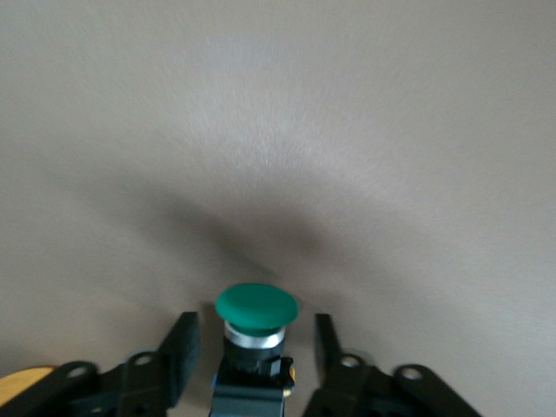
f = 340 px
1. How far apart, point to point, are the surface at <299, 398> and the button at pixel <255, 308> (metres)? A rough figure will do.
0.07
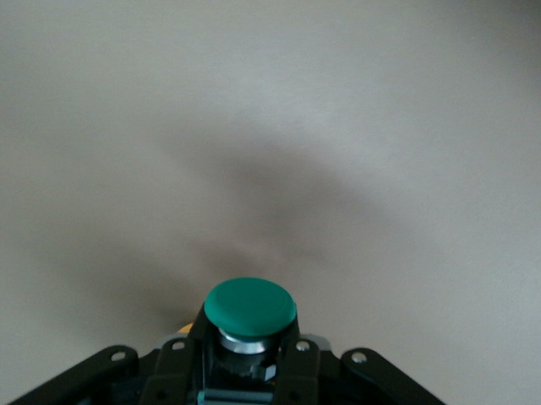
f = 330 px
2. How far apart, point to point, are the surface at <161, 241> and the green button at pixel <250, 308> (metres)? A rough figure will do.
0.18
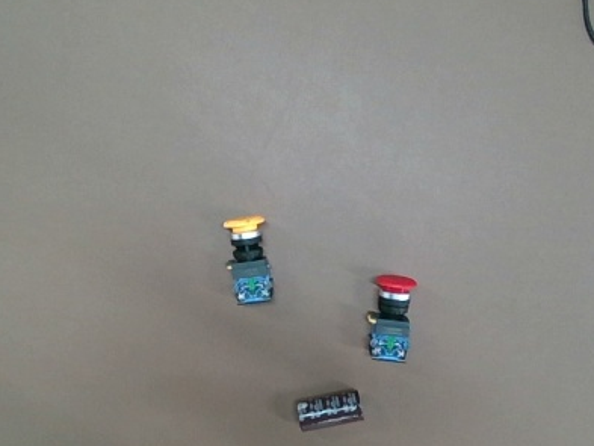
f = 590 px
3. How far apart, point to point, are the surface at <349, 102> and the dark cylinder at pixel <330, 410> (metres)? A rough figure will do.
0.29
